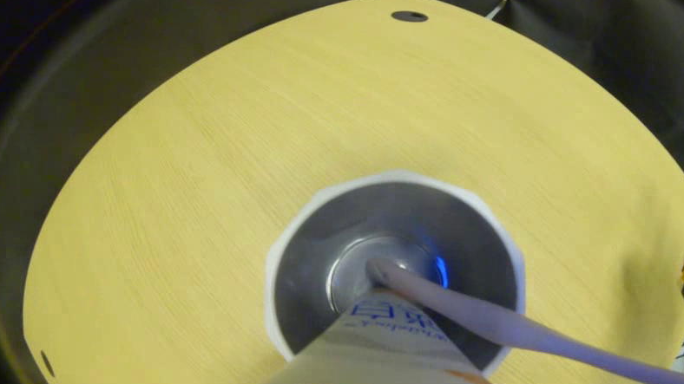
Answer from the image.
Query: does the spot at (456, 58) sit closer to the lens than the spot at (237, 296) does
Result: No
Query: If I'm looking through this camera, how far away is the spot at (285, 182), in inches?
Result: 11.1
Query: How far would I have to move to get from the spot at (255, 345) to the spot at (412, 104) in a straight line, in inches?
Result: 13.1
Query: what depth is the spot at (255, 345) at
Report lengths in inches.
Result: 8.6
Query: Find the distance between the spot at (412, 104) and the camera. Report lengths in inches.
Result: 11.5
